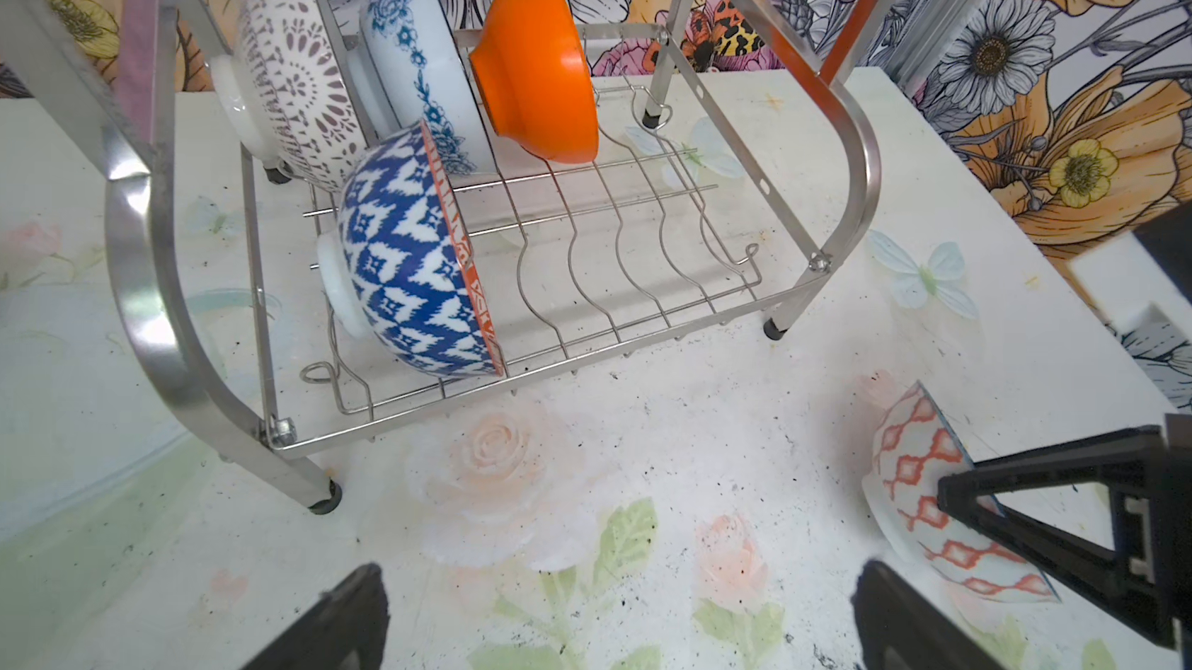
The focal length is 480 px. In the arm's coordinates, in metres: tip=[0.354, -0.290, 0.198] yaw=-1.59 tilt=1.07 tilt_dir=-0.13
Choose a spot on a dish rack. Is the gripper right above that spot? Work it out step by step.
Dish rack: pixel (119, 129)
Going straight down, the gripper lands at: (545, 641)
Error right in the picture ≈ -0.148 m
Error up in the picture ≈ 0.115 m
Picture right, in the arm's axes = (cos(yaw), sin(yaw)) = (cos(-1.59), sin(-1.59)) = (-0.019, -1.000)
Picture up, in the arm's axes = (-sin(yaw), cos(yaw)) = (1.000, -0.019)
Move = error right × picture right + error up × picture up = -0.148 × (-0.019, -1.000) + 0.115 × (1.000, -0.019) = (0.118, 0.146) m
Goal = tip + move = (0.354, -0.290) + (0.118, 0.146) = (0.472, -0.144) m
Distance to move = √(0.118² + 0.146²) = 0.188 m
Lined up (within 0.02 m)? 0.188 ≥ 0.02, so no
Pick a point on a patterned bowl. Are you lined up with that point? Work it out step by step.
Patterned bowl: pixel (402, 279)
Going straight down, the gripper lands at: (545, 641)
Error right in the picture ≈ -0.071 m
Error up in the picture ≈ 0.103 m
Picture right, in the arm's axes = (cos(yaw), sin(yaw)) = (cos(-1.59), sin(-1.59)) = (-0.019, -1.000)
Picture up, in the arm's axes = (-sin(yaw), cos(yaw)) = (1.000, -0.019)
Move = error right × picture right + error up × picture up = -0.071 × (-0.019, -1.000) + 0.103 × (1.000, -0.019) = (0.104, 0.069) m
Goal = tip + move = (0.354, -0.290) + (0.104, 0.069) = (0.458, -0.221) m
Distance to move = √(0.104² + 0.069²) = 0.125 m
Lined up (within 0.02 m)? 0.125 ≥ 0.02, so no
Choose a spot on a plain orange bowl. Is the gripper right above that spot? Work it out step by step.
Plain orange bowl: pixel (529, 64)
Going straight down, the gripper lands at: (545, 641)
Error right in the picture ≈ -0.039 m
Error up in the picture ≈ 0.252 m
Picture right, in the arm's axes = (cos(yaw), sin(yaw)) = (cos(-1.59), sin(-1.59)) = (-0.019, -1.000)
Picture up, in the arm's axes = (-sin(yaw), cos(yaw)) = (1.000, -0.019)
Move = error right × picture right + error up × picture up = -0.039 × (-0.019, -1.000) + 0.252 × (1.000, -0.019) = (0.253, 0.034) m
Goal = tip + move = (0.354, -0.290) + (0.253, 0.034) = (0.607, -0.256) m
Distance to move = √(0.253² + 0.034²) = 0.255 m
Lined up (within 0.02 m)? 0.255 ≥ 0.02, so no
